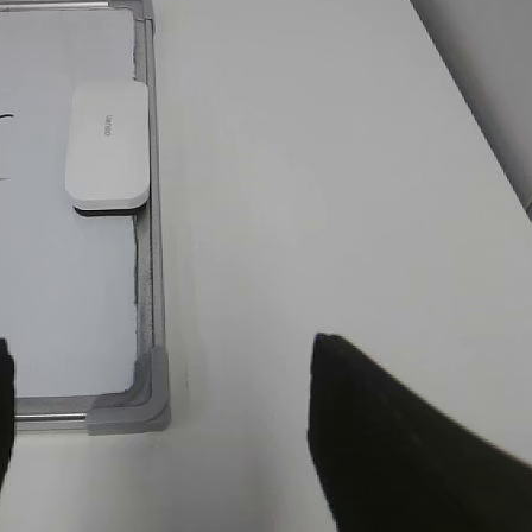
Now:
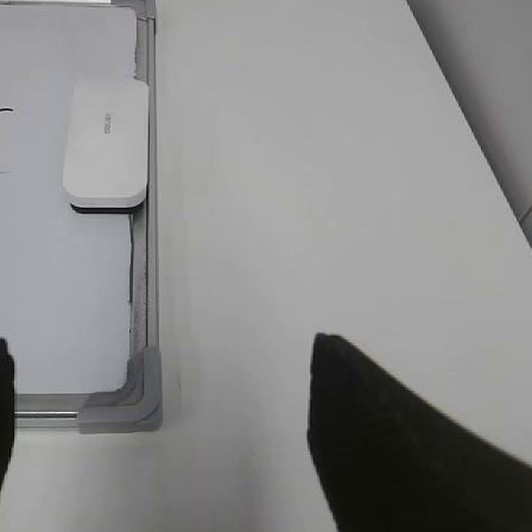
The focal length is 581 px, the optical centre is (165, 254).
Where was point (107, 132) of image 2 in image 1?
[108, 134]
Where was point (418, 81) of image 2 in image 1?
[419, 73]
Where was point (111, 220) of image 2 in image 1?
[114, 221]
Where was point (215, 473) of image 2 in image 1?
[225, 471]
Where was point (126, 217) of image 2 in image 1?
[130, 218]
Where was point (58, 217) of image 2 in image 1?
[61, 221]
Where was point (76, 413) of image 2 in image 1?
[84, 415]
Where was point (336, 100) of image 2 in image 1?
[337, 94]
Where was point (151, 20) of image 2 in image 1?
[148, 21]
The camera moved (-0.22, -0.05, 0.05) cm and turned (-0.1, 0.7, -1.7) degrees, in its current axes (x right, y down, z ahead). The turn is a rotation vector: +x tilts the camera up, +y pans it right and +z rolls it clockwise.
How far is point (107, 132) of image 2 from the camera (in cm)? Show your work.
Same point in image 1: (108, 134)
Lens distortion: small
With the camera's turn undone = (108, 134) rotated by (0.1, -0.7, 1.7) degrees = (104, 131)
Parallax in x = 104 - 107 = -3 px, too small to triangulate
Depth: about 44.7 cm
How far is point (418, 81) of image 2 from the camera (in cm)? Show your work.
Same point in image 1: (419, 73)
Lens distortion: small
With the camera's turn undone = (419, 73) rotated by (0.1, -0.7, 1.7) degrees = (416, 80)
Parallax in x = 416 - 418 = -2 px, too small to triangulate
Depth: about 54.1 cm
